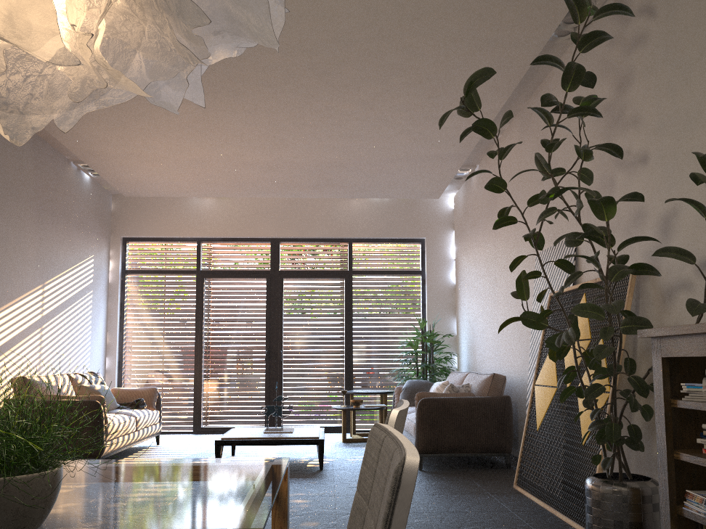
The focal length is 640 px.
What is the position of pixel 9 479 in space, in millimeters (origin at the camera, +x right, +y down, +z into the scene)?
(-588, 367, 1083)

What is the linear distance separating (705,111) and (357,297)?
6755 millimetres

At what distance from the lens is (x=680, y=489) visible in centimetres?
290

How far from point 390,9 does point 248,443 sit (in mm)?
3999

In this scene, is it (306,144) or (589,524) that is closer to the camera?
(589,524)

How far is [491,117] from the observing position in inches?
252

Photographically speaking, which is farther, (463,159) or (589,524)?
(463,159)

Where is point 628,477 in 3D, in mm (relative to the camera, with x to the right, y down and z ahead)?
(1521, 1174, 3492)

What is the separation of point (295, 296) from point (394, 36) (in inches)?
215

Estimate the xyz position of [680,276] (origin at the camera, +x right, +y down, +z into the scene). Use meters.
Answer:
(1.81, 0.07, 3.55)

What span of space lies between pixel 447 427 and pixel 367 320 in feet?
12.5

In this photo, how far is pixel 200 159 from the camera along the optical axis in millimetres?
7657

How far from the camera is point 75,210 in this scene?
8.25 metres

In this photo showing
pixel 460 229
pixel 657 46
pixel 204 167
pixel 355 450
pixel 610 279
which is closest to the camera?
pixel 610 279

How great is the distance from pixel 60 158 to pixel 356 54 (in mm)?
4459

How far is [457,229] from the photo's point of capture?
9.56 m

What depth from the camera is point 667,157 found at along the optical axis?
3731 mm

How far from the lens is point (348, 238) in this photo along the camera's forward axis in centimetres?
981

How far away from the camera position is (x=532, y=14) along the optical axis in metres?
4.54

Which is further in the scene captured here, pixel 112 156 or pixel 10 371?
pixel 112 156

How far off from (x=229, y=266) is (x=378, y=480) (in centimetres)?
910

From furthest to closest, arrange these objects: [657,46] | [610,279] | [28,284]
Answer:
[28,284], [657,46], [610,279]

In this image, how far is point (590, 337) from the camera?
437 cm
